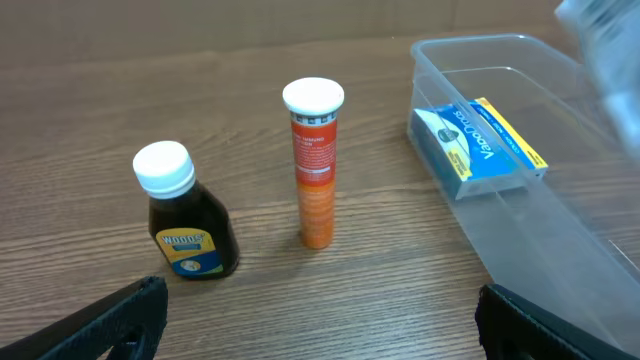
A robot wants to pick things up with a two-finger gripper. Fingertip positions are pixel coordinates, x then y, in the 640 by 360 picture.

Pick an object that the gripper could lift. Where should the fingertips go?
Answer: [[270, 137], [359, 135]]

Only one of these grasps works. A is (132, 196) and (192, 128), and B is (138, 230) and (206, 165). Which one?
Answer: B

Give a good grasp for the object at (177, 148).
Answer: [[132, 217], [219, 182]]

